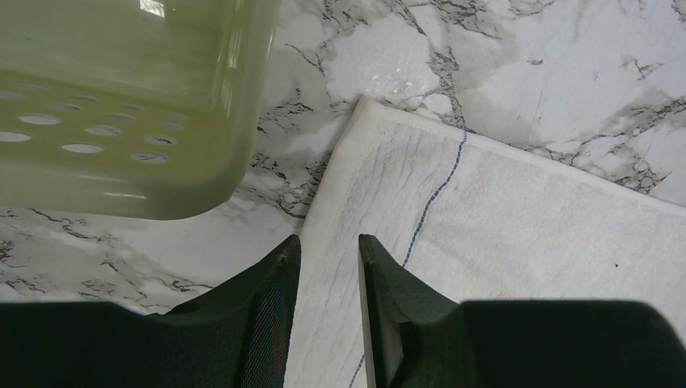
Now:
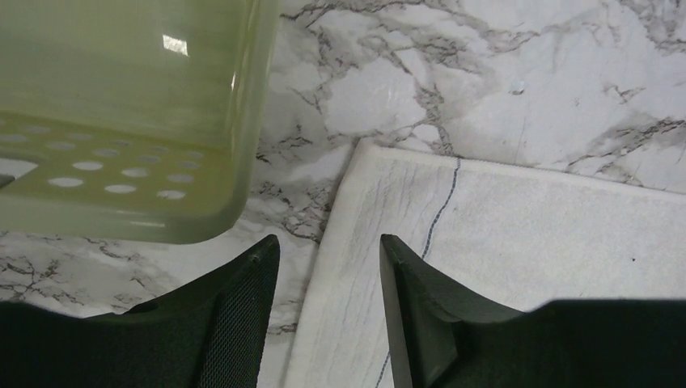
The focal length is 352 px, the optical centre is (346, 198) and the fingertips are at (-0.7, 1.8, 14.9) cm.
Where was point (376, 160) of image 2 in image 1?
[378, 120]
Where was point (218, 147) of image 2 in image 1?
[204, 109]
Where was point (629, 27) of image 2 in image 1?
out of view
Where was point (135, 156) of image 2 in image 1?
[103, 114]
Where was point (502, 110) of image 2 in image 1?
[519, 81]
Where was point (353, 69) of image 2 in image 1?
[362, 26]
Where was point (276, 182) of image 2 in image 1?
[271, 154]
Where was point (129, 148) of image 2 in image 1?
[96, 105]
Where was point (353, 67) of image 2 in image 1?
[361, 23]
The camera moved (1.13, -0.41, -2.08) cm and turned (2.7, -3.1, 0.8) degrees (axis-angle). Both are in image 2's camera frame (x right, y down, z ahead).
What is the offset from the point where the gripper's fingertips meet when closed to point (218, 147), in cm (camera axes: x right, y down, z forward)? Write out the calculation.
Same point in image 1: (204, 109)
Lens distortion: small
Corrected for the turn = (204, 109) rotated by (-2.7, 3.1, -0.8) degrees = (226, 130)
Parallax in y = 130 − 147 = -17 px
Pixels from centre = 130 − 198 = -68 px
Depth = (focal length × move down − pixels from centre × move ahead) / parallax = (352 × (-0.41) − (-68) × (-2.08)) / (-17) = (-144.32 − 141.44) / (-17) = -285.76 / (-17) = 16.8 cm
Right of the camera = (x − centre x) × depth / focal length = (218 − 346) × 16.8 / 352 = -6.1 cm
Down from the camera = (y − centre y) × depth / focal length = (147 − 198) × 16.8 / 352 = -2.4 cm
From the fingertips = (right, down, depth) − fingertips = (-6.1, -2.4, 16.8) − (-0.7, 1.8, 14.9) = (-5.4, -4.2, 1.9) cm
Between the fingers? no
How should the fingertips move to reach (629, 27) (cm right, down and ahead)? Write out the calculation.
Same point in image 1: out of view, so can't triangulate
Depth by eye ≈ 21.6 cm
Right of the camera ≈ 17.7 cm
Down from the camera ≈ -10.7 cm
From the fingertips = (right, down, depth) − fingertips = (17.7, -10.7, 21.6) − (-0.7, 1.8, 14.9) = (18.4, -12.5, 6.7) cm
Between the fingers? no
